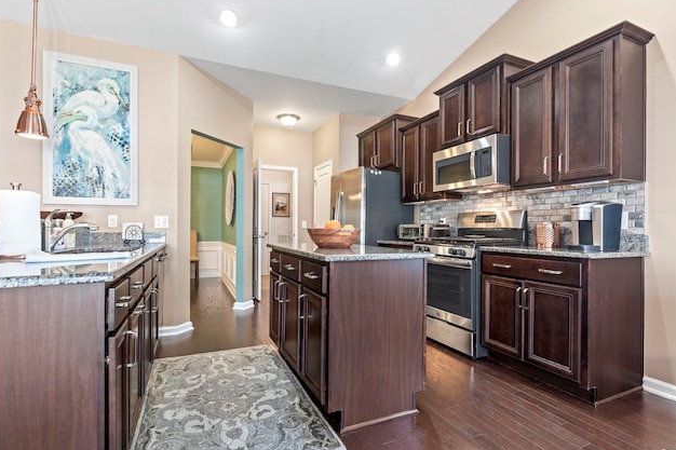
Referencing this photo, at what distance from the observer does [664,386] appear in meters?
2.24

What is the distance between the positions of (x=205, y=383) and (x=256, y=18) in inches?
123

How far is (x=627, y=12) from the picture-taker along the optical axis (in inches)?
97.7

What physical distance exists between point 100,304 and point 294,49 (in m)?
3.25

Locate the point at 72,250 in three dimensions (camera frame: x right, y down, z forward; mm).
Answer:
(-1759, 171, 2280)

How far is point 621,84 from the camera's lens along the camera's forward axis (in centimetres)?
224

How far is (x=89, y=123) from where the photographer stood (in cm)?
313

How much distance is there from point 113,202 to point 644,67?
174 inches

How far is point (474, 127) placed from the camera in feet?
10.7

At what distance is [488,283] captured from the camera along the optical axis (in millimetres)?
2794

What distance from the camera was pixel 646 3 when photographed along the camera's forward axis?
2383mm

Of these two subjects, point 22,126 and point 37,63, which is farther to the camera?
point 37,63

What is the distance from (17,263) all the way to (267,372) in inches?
64.3

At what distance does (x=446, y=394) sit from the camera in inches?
88.3

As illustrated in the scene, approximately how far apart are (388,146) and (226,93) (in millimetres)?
2179

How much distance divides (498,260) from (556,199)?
31.2 inches

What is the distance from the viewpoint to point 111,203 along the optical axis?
10.6ft

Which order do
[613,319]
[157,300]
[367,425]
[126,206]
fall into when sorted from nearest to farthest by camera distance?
1. [367,425]
2. [613,319]
3. [157,300]
4. [126,206]

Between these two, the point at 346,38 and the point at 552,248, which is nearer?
the point at 552,248

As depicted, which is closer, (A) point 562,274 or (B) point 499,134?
(A) point 562,274

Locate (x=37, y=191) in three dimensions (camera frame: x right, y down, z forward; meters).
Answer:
(-2.62, -0.29, 3.00)

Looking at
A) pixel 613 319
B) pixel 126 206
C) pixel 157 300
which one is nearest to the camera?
pixel 613 319

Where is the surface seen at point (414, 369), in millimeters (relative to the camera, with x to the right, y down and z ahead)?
(446, 846, 2013)
